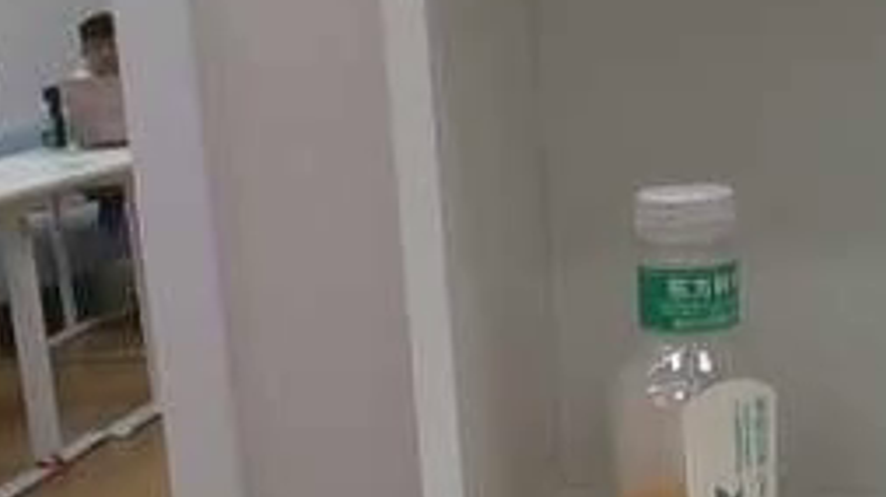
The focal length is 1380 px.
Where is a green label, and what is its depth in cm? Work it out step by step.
Position in the image: (684, 299)
Edges: (638, 301), (736, 296)
Apparent span = √((736 - 638)² + (301 - 296)²) = 98 px
True span ≈ 3.9 cm
Depth = focal length × true span / apparent span = 1380 × 3.9 / 98 = 54.9 cm
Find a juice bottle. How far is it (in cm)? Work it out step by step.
Position in the image: (691, 421)
Edges: (613, 425), (774, 421)
Apparent span = √((774 - 613)² + (425 - 421)²) = 161 px
True span ≈ 6.5 cm
Depth = focal length × true span / apparent span = 1380 × 6.5 / 161 = 55.7 cm
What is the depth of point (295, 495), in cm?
91.2
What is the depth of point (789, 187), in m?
0.746
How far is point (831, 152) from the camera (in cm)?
73.3
